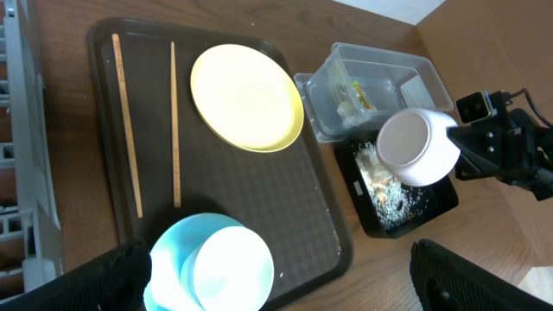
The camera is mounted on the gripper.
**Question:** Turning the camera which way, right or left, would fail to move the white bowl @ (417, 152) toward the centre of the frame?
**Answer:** left

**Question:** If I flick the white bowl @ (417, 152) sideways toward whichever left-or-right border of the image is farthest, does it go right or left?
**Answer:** left

